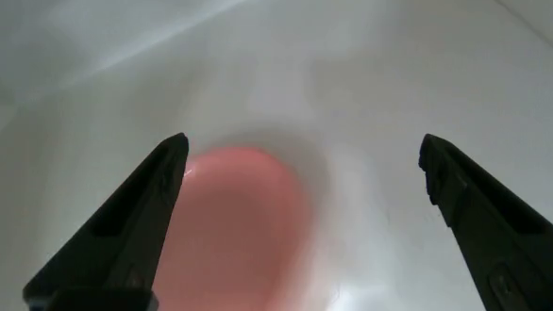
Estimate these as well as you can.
The plate near x=235, y=227: more than 10 inches from the lens or not?
A: No
B: Yes
=> A: No
Okay, point x=22, y=66 versus point x=315, y=208: which one's closer to the camera?
A: point x=315, y=208
B: point x=22, y=66
=> A: point x=315, y=208
Which has more distance from the camera: point x=132, y=95 or point x=350, y=196?
A: point x=132, y=95
B: point x=350, y=196
=> A: point x=132, y=95
